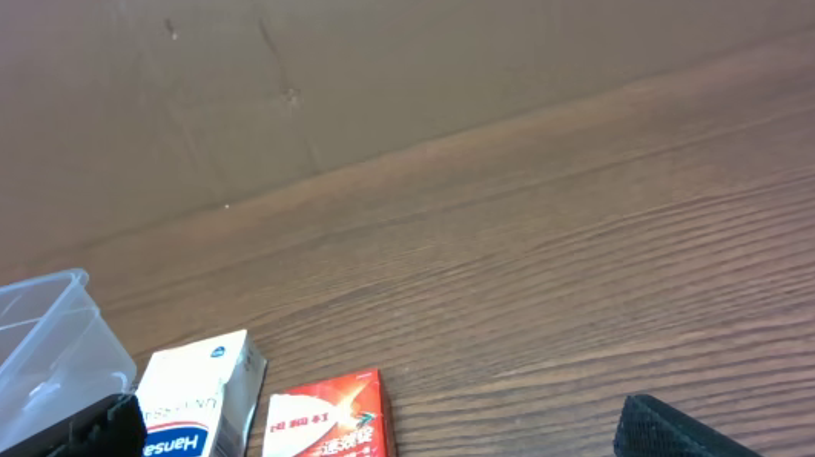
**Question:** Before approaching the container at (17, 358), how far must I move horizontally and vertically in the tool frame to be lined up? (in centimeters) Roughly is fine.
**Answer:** 23 cm to the left, 13 cm down

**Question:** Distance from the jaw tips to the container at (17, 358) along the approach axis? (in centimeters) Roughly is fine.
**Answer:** About 18 cm

